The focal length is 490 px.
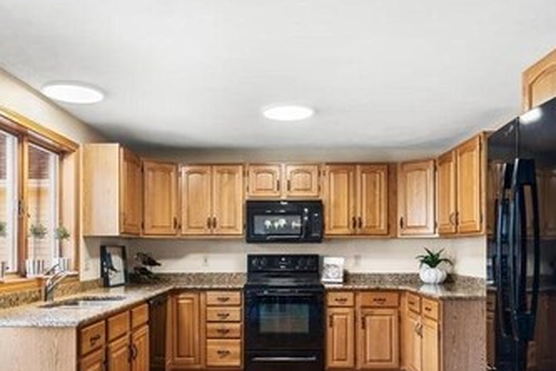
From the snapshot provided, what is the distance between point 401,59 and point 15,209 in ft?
8.47

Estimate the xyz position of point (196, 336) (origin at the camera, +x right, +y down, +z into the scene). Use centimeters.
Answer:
(-77, 143, 449)

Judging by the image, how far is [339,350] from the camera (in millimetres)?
4435

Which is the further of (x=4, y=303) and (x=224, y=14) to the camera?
(x=4, y=303)

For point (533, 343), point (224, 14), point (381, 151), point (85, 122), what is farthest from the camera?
point (381, 151)

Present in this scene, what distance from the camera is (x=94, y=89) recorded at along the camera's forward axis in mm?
3170

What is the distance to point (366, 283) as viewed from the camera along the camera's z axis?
16.0 feet

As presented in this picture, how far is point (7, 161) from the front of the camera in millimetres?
3181

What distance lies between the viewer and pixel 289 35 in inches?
95.7

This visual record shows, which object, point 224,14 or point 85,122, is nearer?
point 224,14

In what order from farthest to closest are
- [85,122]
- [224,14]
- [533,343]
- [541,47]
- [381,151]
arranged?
[381,151] → [85,122] → [541,47] → [224,14] → [533,343]

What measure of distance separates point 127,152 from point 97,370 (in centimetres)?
218

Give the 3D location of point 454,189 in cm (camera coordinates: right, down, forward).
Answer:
(150, 5, 425)

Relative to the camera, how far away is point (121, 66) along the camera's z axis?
110 inches

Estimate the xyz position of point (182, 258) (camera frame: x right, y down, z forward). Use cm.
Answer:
(-101, 78, 514)

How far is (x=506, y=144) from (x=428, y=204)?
2602 mm

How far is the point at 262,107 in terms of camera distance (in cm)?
361

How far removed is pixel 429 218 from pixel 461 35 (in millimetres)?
2470

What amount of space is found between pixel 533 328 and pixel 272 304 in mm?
2843

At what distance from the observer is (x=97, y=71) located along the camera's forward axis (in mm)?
2880

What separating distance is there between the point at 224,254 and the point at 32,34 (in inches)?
124

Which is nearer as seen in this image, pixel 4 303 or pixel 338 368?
pixel 4 303

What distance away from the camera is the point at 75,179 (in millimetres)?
3915
